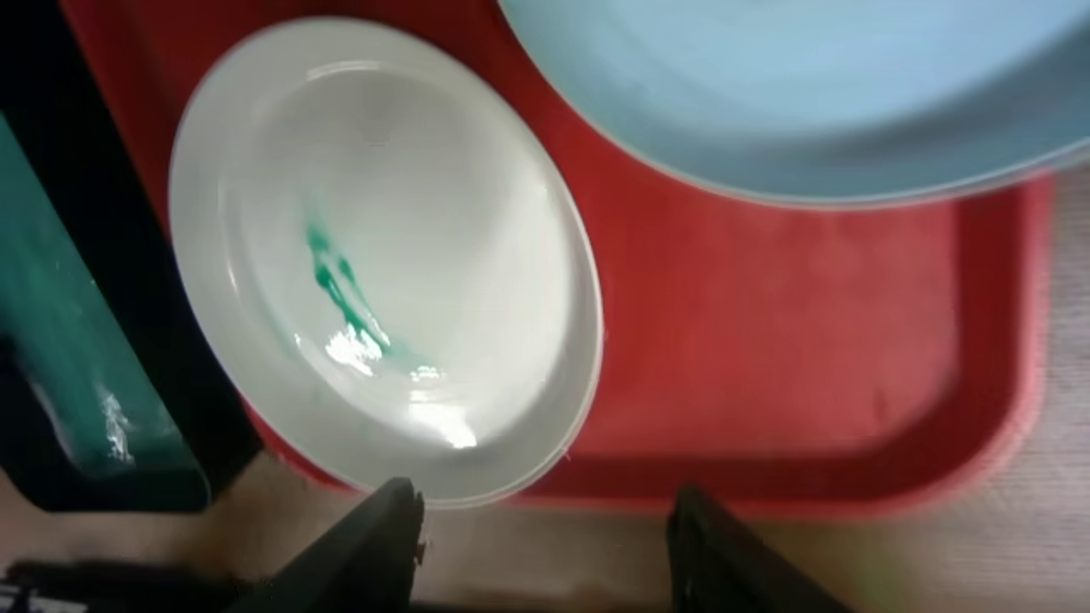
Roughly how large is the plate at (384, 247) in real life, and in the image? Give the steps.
Real size ~ 19.4 cm
Opposite edges: (240, 43), (532, 481)
Size in the image = sqrt((532 - 240)**2 + (481 - 43)**2) = 526 px
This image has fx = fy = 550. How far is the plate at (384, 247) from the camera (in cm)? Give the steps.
Depth = focal length * real size / size in the image = 550 * 19.4 / 526 = 20.3 cm
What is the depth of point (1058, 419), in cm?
15.7
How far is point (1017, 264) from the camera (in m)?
0.14
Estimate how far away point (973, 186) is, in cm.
13.1
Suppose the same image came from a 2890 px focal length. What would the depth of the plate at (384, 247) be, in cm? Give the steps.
Depth = focal length * real size / size in the image = 2890 * 19.4 / 526 = 106.6 cm
